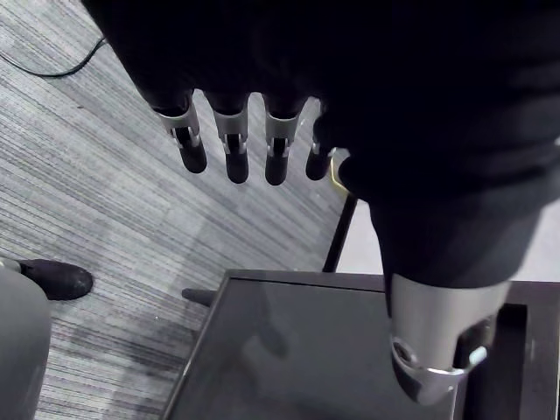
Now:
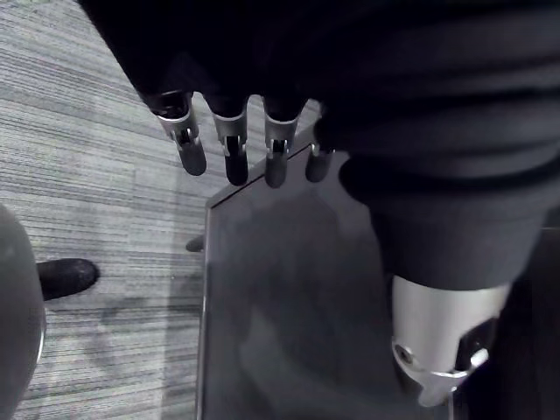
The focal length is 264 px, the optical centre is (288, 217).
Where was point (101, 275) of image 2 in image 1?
[92, 291]
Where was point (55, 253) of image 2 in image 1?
[63, 256]
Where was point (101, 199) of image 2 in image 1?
[129, 222]
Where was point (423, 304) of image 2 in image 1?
on the gripper
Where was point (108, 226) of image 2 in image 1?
[122, 248]
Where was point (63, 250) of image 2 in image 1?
[71, 256]
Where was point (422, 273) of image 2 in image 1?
on the gripper
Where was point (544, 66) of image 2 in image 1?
on the gripper
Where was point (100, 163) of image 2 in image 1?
[143, 191]
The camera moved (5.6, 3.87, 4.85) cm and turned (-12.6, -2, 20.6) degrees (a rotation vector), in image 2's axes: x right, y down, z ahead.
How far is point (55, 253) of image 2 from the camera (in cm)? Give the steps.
Match in image 1: (63, 256)
Lens distortion: small
Without the rotation = (63, 256) rotated by (12.6, 2, -20.6) degrees = (103, 269)
Shift in x = 103 − 55 = 48 px
Pixels from centre = 103 − 288 = -185 px
Depth = (focal length × move right − pixels from centre × move ahead) ÷ shift = (264 × 5.6 − (-185) × 4.85) ÷ 48 = (1478.4 − (-897.25)) ÷ 48 = 2375.65 ÷ 48 = 49.5 cm
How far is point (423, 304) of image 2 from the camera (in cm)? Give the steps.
Match in image 1: it moves with the camera, so can't triangulate
Depth by eye ≈ 6.9 cm
